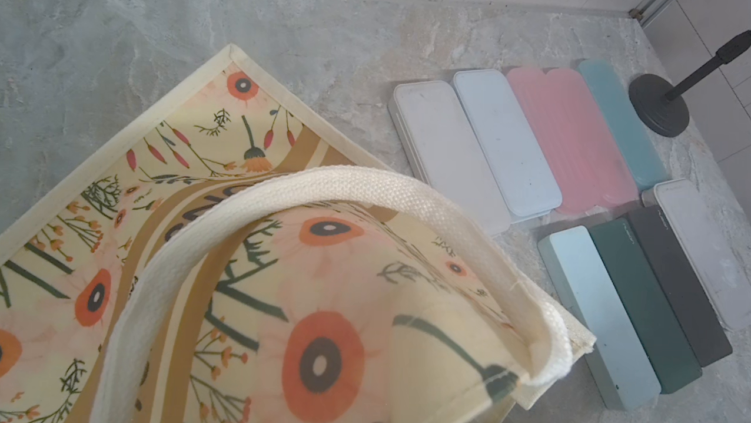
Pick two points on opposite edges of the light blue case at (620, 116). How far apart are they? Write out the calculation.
Physical size ≈ 22.1 cm
Edge pixels: (592, 59), (655, 184)
Size in the image = √((655 - 592)² + (184 - 59)²) = 140 px
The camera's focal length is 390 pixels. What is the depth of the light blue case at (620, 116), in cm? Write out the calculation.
Distance = focal length × physical size / size in the image = 390 × 22.1 / 140 = 61.6 cm
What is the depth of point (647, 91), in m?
0.68
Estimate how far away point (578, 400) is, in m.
0.44
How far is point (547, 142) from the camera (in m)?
0.55
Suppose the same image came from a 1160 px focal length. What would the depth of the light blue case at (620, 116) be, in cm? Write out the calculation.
Distance = focal length × physical size / size in the image = 1160 × 22.1 / 140 = 183.1 cm
